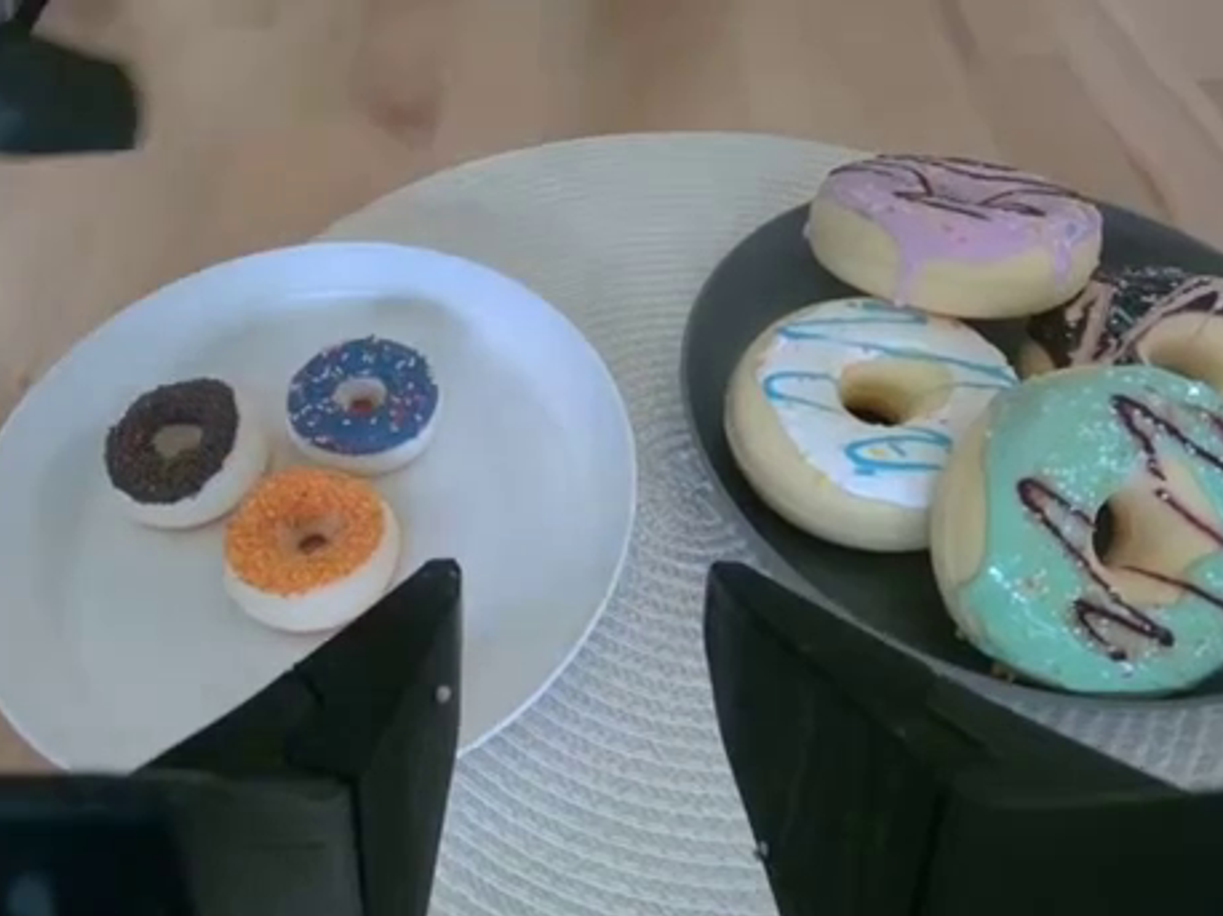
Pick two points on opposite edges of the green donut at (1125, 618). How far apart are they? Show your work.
Real size ~ 7.5 cm
Edge pixels: (1110, 367), (1110, 693)
Size in pixels = 693 - 367 = 326 px
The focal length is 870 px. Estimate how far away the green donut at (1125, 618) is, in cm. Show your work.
Depth = focal length * real size / size in pixels = 870 * 7.5 / 326 = 20.0 cm
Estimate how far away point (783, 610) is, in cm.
9.3
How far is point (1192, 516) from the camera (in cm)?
20.0
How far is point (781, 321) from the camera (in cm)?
26.0
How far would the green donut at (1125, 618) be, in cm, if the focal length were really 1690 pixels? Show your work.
Depth = focal length * real size / size in pixels = 1690 * 7.5 / 326 = 38.9 cm
